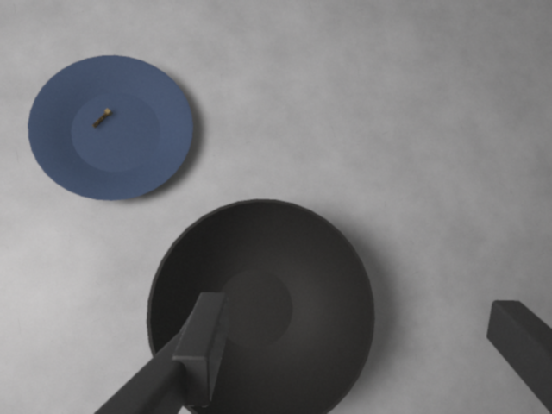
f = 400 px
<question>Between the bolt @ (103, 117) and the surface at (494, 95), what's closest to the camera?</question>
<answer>the bolt @ (103, 117)</answer>
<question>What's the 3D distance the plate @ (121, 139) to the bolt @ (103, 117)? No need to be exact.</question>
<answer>1 in</answer>
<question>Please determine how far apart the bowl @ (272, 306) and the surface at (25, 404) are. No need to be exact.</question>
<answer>10 in</answer>
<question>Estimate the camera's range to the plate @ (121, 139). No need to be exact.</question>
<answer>17 in</answer>
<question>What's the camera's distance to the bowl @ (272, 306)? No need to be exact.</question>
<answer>17 in</answer>
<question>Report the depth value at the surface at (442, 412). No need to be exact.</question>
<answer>17 in</answer>
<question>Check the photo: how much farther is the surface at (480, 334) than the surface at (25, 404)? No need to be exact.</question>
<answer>4 in</answer>
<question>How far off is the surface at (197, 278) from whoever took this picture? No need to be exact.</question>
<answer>16 in</answer>
